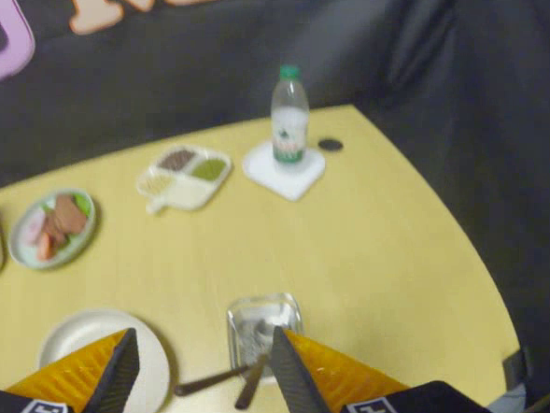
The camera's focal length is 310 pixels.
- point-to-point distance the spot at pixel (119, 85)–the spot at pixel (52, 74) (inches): 6.4
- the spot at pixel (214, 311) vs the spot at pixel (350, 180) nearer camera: spot at pixel (214, 311)
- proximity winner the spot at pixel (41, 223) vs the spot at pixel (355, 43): spot at pixel (41, 223)
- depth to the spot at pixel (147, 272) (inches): 16.8
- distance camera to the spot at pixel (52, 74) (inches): 18.8
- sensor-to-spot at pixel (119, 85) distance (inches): 22.2
